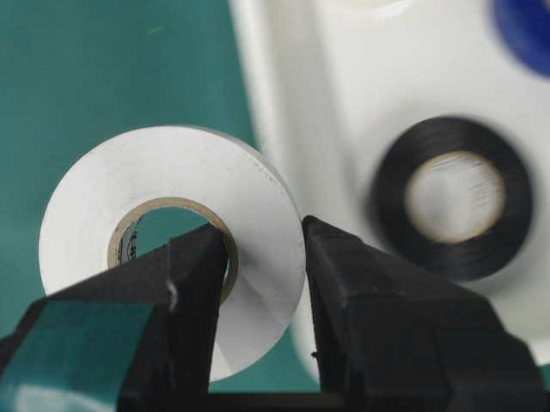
For this photo, is pixel [302, 107] or pixel [230, 186] closer to the camera? Answer: Pixel [230, 186]
Quick one: depth of pixel [528, 51]? Answer: 25.2 centimetres
What distance is pixel [26, 359] from the camera at? Answer: 7.7 centimetres
How far is pixel [45, 131] from me, looking through this camera? Answer: 26.6 centimetres
From where this photo was taken, how far away is pixel [528, 166]? Answer: 23.9 centimetres
Depth estimate for pixel [20, 216], please. Answer: 25.7 centimetres
